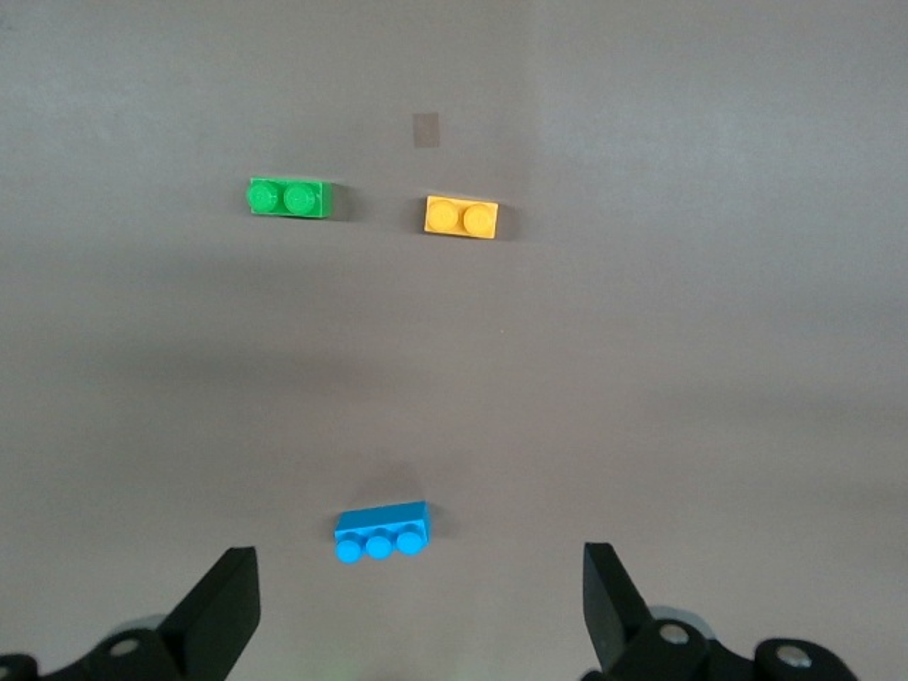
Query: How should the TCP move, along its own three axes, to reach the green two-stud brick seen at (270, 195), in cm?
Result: It's 15.1 cm left, 16.4 cm up and 31.9 cm forward in the gripper's frame.
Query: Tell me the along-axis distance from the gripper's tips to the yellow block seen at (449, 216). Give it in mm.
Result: Around 326 mm forward.
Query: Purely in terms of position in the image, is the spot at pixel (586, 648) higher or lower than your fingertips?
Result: In the image, the spot at pixel (586, 648) appears lower than the fingertips.
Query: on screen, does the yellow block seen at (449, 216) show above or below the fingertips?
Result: The yellow block seen at (449, 216) appears above the fingertips in the photo.
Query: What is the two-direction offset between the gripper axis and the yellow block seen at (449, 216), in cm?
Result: Aligning the claw with the yellow block seen at (449, 216) in gripper coordinates takes 0.2 cm right and 14.7 cm up.
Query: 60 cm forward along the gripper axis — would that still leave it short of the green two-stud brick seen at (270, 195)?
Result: no
